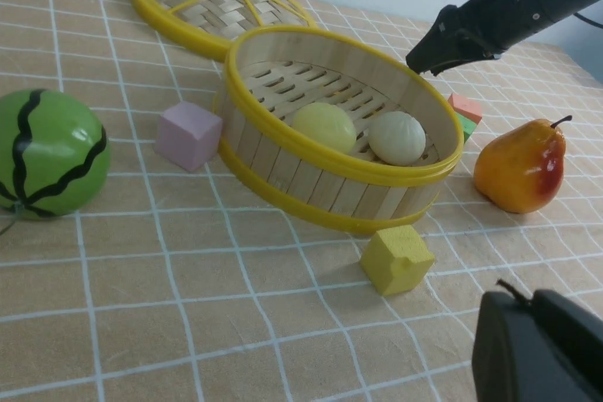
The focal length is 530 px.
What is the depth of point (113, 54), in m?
0.487
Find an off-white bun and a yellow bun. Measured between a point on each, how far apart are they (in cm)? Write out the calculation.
Off-white bun: at (397, 137), depth ≈ 44.1 cm
Yellow bun: at (323, 127), depth ≈ 41.6 cm
Offset in the image plane ≈ 6.3 cm
Depth offset = 44.1 - 41.6 = 2.5 cm
Straight-line distance = √(offset in the image plane² + depth offset²) = √(6.3² + 2.5²) = 6.8 cm
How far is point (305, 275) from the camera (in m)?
0.367
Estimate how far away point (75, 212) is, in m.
0.336
